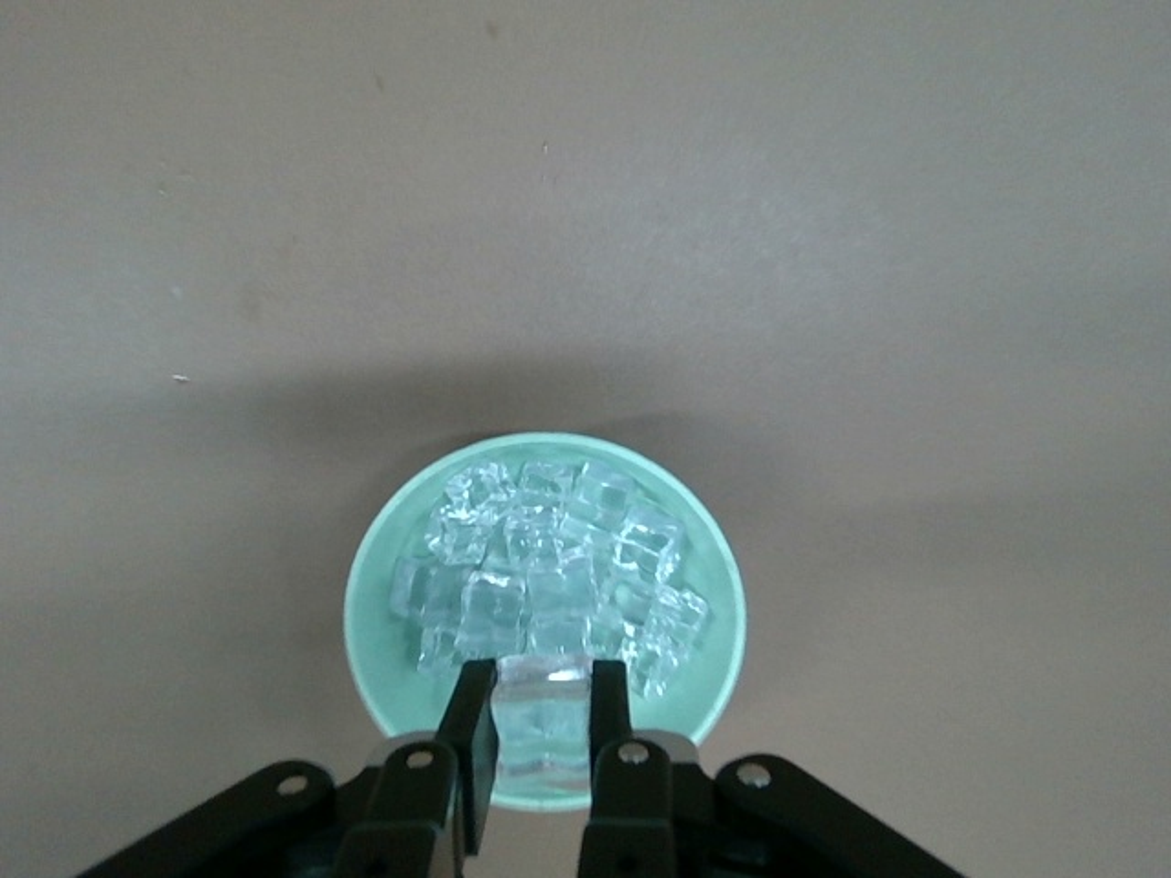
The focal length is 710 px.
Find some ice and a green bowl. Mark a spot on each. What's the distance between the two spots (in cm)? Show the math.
Ice: pixel (648, 547), depth ≈ 25.5 cm
Green bowl: pixel (405, 699), depth ≈ 25.4 cm
Difference in the image plane ≈ 10.3 cm
Depth difference = 25.5 - 25.4 = 0.1 cm
Distance = √(difference in the image plane² + depth difference²) = √(10.3² + 0.1²) = 10.3 cm
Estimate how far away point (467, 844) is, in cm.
12.8
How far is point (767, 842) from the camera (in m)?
0.10
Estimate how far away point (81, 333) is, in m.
0.27
